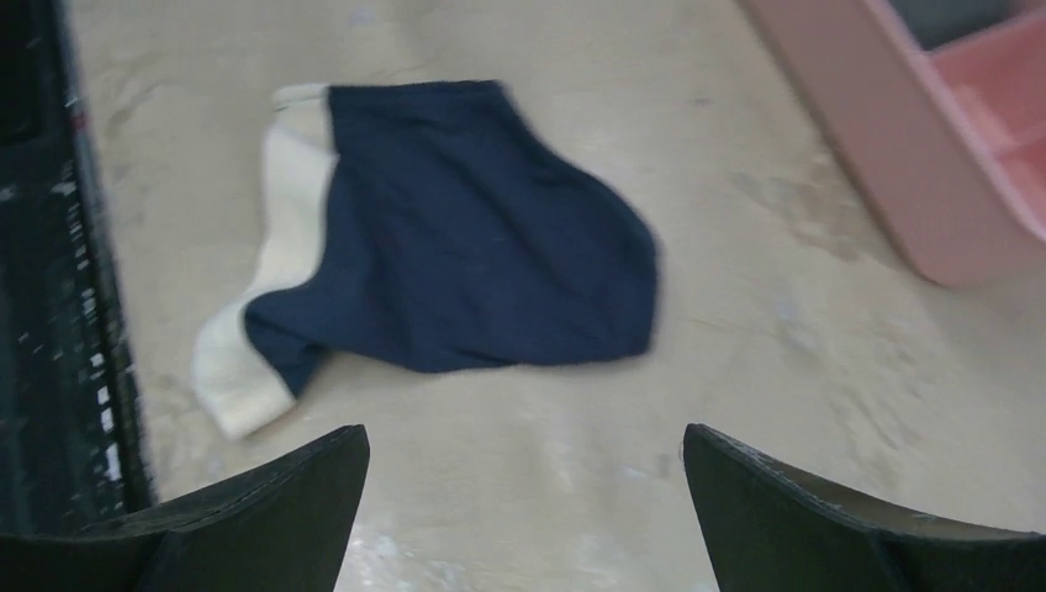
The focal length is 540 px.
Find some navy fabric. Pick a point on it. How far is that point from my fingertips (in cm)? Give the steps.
Where the fingertips would meet: at (524, 434), depth ≈ 14.6 cm
Navy fabric: at (489, 265), depth ≈ 31.0 cm
Forward = object depth - fingertip depth = 31.0 - 14.6 = 16.4 cm
Right of the fingertips ≈ -2.3 cm
Down from the fingertips ≈ -5.7 cm
Distance = sqrt(forward^2 + right^2 + down^2) = sqrt(16.4^2 + (-2.3)^2 + (-5.7)^2) = 17.5 cm
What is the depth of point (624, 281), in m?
0.310
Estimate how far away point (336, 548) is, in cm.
11.8
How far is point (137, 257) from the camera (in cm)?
31.1
